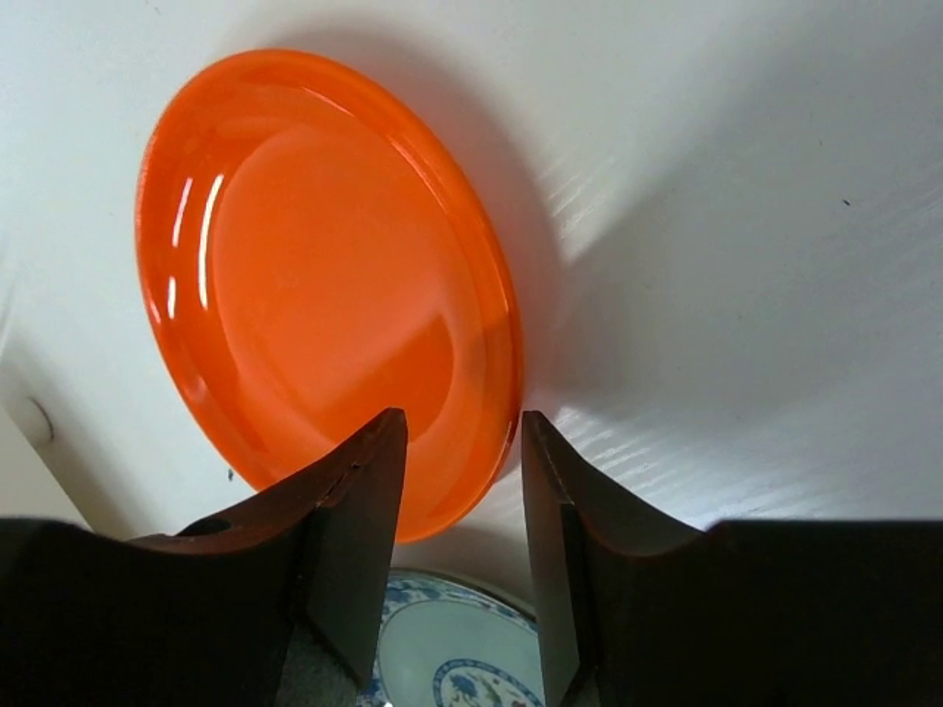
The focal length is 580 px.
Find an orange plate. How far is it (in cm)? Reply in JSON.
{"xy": [326, 280], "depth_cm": 17.2}
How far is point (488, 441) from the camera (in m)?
0.151
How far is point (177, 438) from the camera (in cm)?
25.9
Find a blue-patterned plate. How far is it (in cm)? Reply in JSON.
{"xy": [457, 647], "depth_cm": 20.5}
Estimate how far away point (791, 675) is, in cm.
2.9
